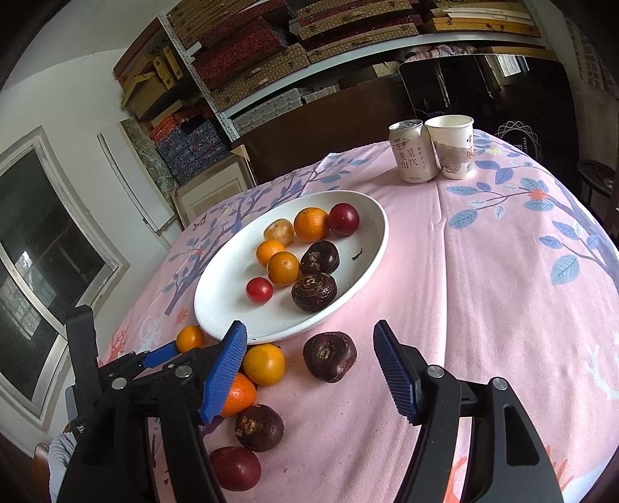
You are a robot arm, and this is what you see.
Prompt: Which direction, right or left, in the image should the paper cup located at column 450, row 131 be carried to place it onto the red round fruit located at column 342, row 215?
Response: left

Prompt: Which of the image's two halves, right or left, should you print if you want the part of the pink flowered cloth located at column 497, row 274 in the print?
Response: right

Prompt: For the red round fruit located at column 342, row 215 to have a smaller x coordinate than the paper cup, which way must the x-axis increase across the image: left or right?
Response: right

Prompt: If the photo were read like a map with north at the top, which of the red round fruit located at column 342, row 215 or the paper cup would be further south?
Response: the red round fruit

